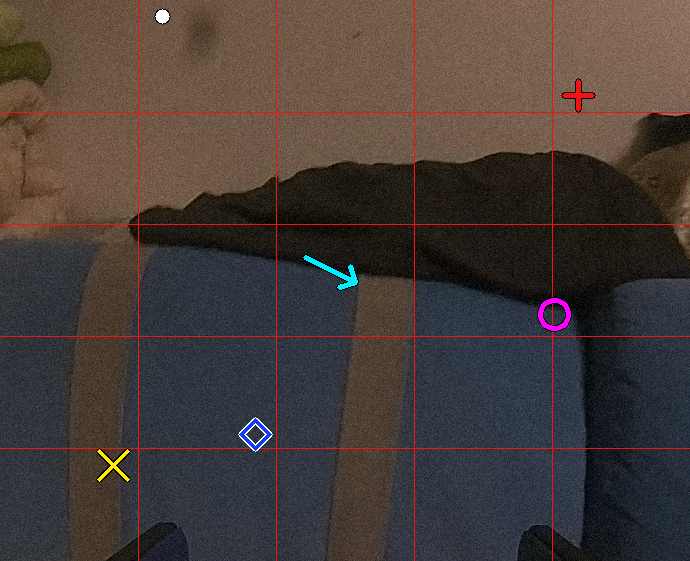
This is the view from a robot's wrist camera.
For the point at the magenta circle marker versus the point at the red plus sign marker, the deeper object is the point at the red plus sign marker.
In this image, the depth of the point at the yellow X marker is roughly 43.8 cm.
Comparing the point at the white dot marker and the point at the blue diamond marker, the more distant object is the point at the white dot marker.
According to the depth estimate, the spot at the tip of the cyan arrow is 48.6 cm from the camera.
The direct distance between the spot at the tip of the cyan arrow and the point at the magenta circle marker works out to 16.3 cm.
